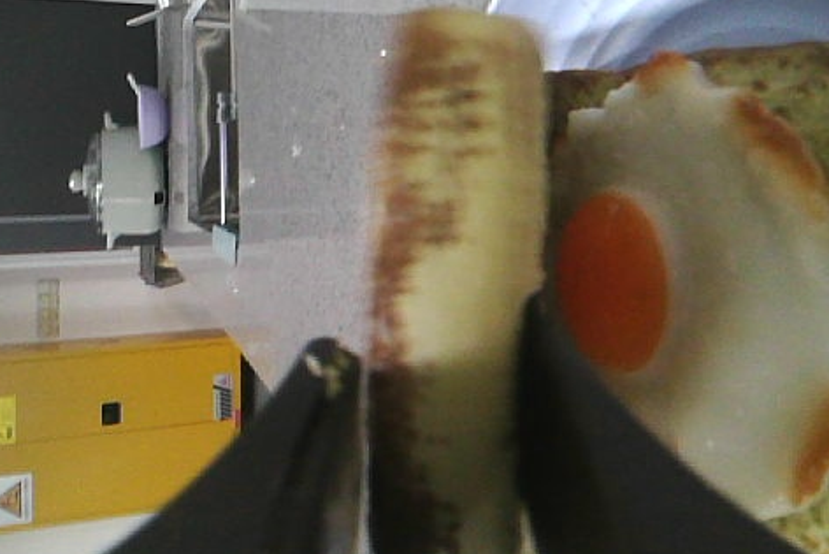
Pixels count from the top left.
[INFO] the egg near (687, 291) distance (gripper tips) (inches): 2.5
